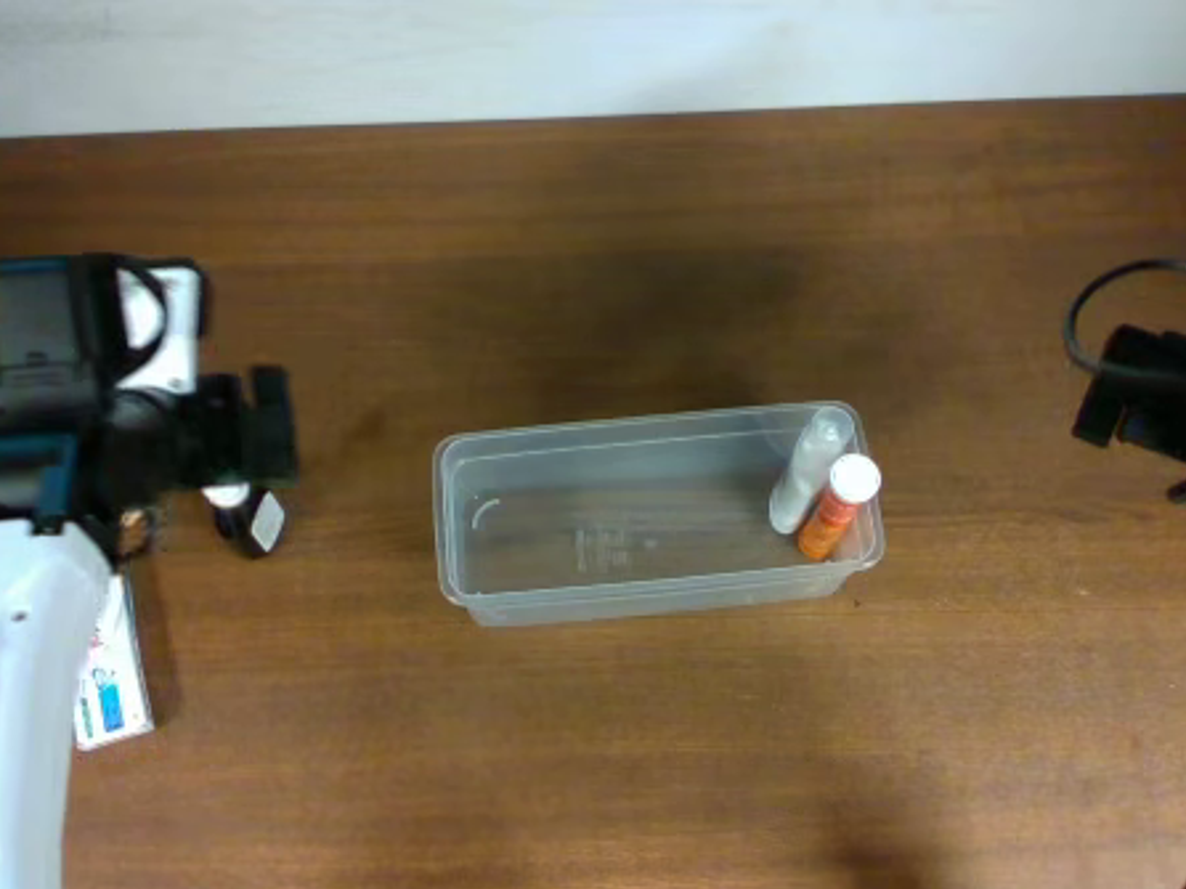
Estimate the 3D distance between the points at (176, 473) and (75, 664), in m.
0.18
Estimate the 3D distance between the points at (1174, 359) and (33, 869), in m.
0.60
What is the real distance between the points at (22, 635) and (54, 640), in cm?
1.5
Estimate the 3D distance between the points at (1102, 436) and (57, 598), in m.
0.54
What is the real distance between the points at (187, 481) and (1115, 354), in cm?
52.7
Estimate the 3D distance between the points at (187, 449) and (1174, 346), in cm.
53.8
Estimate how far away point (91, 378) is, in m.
0.55
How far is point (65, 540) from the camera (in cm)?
48.4
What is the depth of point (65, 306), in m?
0.55
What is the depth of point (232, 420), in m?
0.68
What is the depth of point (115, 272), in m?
0.59
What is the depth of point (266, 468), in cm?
70.1
